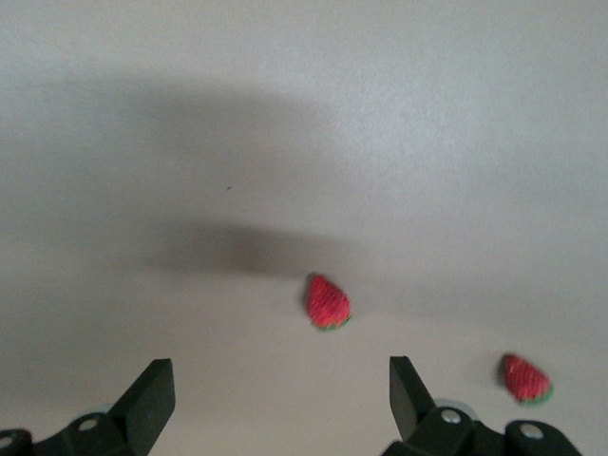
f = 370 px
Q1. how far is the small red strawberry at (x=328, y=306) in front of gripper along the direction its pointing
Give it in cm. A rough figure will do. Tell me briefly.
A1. Something like 9 centimeters.

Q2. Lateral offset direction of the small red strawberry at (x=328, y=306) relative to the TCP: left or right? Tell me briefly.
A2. Right for the small red strawberry at (x=328, y=306).

